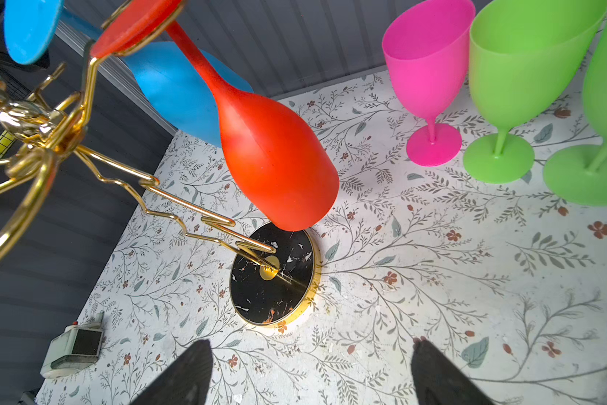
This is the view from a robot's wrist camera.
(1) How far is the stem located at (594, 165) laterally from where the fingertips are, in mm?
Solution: right 301 millimetres
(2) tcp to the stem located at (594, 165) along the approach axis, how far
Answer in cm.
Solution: 18.8 centimetres
